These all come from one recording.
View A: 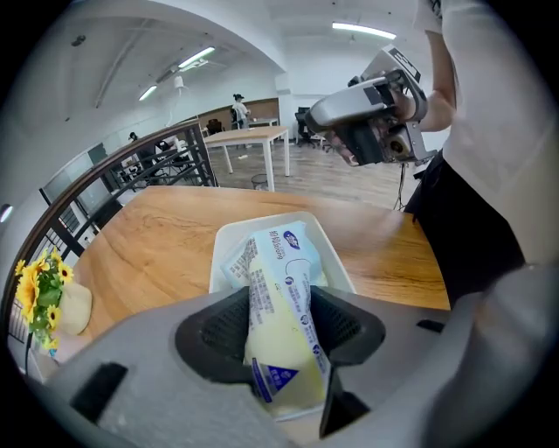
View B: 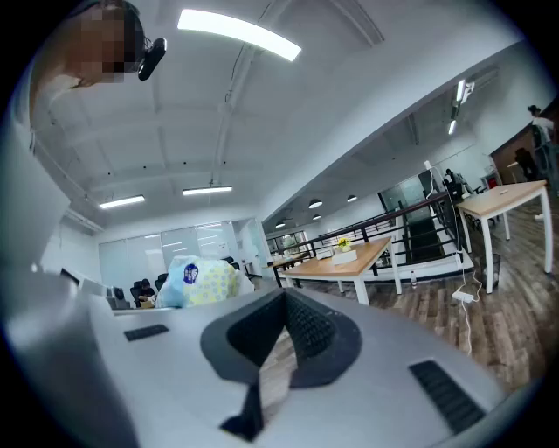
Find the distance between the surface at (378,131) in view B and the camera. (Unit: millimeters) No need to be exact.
1421 millimeters

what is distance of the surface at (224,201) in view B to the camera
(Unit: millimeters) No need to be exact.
4323 millimeters

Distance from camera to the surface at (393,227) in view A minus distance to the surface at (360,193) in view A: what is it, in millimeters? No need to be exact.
-1445 millimeters

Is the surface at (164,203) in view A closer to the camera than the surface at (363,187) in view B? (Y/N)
Y

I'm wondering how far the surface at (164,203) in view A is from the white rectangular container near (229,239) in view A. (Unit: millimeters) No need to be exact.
353 millimeters

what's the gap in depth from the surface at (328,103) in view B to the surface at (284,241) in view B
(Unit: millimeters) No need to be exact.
5247 millimeters

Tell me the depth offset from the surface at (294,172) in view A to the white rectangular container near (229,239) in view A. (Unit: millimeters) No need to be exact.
-1999 millimeters

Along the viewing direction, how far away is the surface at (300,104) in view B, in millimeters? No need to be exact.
2344 millimeters

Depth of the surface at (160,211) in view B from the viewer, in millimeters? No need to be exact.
3257 millimeters

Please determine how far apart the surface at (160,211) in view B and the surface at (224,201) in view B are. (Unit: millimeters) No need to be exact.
2166 millimeters

